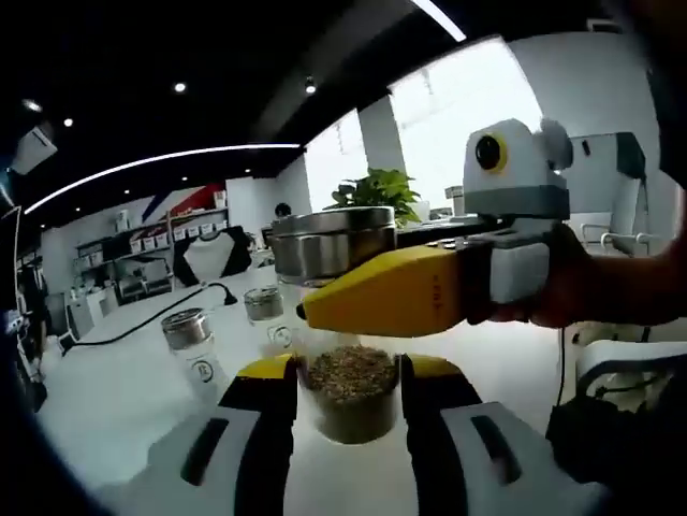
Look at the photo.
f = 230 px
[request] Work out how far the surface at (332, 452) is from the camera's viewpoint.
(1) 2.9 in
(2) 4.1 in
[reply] 2
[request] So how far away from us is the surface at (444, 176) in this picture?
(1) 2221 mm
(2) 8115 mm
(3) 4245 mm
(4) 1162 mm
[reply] 1
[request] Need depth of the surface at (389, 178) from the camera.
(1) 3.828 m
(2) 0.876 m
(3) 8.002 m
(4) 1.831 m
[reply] 2
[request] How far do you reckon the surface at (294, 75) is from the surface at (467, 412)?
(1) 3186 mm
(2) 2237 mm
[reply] 1
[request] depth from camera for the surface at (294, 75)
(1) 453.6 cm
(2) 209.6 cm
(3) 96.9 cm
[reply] 2
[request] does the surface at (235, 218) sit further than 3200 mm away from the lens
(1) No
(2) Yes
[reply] 2
